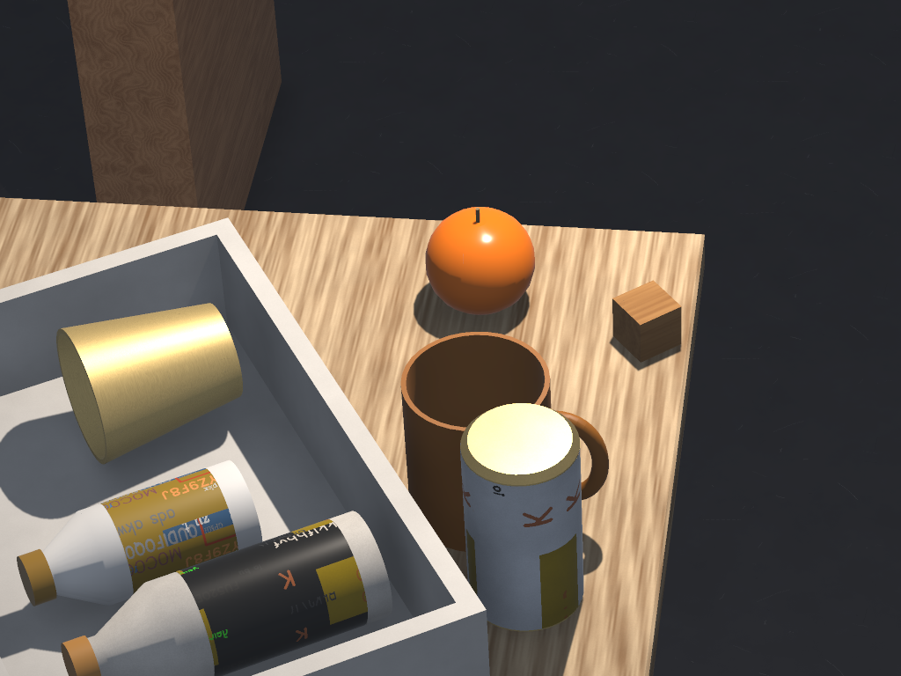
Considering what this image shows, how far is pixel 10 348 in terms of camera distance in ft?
6.672

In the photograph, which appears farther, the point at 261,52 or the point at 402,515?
the point at 261,52

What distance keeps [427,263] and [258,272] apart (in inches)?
4.63

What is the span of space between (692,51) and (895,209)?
357 millimetres

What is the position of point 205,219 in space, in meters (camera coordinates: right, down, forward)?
(-0.161, -0.078, 2.181)

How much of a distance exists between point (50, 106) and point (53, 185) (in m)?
0.145

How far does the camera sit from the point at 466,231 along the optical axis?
6.760 ft

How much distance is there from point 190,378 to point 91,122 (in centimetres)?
134.7

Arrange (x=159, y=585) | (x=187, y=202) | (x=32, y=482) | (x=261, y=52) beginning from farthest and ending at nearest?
(x=261, y=52), (x=187, y=202), (x=32, y=482), (x=159, y=585)

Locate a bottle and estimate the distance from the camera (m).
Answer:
(143, 538), 1.881 m

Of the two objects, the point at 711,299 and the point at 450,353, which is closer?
the point at 450,353

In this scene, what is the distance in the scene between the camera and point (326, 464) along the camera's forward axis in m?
1.971

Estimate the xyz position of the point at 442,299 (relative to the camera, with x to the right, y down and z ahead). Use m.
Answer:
(-0.005, -0.024, 2.081)

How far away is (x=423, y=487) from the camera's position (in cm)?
192.1

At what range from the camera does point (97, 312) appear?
2046mm

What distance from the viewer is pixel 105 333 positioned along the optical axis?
1.968 metres

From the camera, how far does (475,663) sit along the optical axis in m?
1.818

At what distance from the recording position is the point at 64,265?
2.152 meters
